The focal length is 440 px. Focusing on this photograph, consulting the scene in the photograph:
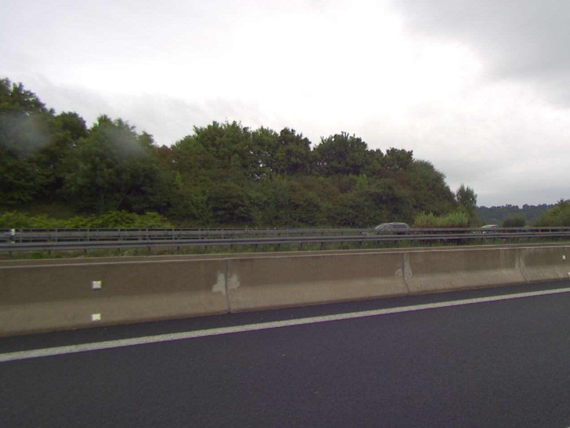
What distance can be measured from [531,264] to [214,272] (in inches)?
302

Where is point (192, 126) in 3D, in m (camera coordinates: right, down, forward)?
(-10.50, -9.74, 52.83)

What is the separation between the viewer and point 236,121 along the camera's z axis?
178 ft

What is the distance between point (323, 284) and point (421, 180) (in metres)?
56.0

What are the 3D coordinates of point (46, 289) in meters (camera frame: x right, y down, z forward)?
(-3.05, 0.94, 6.17)

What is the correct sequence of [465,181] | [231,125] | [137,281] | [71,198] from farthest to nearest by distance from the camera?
[465,181]
[231,125]
[71,198]
[137,281]

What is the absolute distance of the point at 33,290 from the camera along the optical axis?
6.10 m

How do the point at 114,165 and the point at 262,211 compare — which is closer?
the point at 114,165

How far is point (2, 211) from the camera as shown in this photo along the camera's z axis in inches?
1428

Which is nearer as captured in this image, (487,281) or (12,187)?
(487,281)

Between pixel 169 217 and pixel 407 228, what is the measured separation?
24480 mm

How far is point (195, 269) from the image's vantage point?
6936 millimetres

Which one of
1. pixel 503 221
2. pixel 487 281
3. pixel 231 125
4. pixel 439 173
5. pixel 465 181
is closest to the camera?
pixel 487 281

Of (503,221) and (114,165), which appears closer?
(503,221)

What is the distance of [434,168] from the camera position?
64.7 metres

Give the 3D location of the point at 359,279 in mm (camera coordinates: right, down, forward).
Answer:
(1374, 1146, 8013)

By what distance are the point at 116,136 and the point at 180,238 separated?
20.7 m

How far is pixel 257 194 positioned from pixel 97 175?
15.1 meters

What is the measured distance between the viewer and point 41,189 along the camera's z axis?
4283 cm

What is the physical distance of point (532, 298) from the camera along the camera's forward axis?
24.9 feet

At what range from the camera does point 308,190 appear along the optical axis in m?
49.3

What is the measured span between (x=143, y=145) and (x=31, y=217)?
33.5 ft

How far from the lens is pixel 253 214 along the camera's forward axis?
46.2 metres
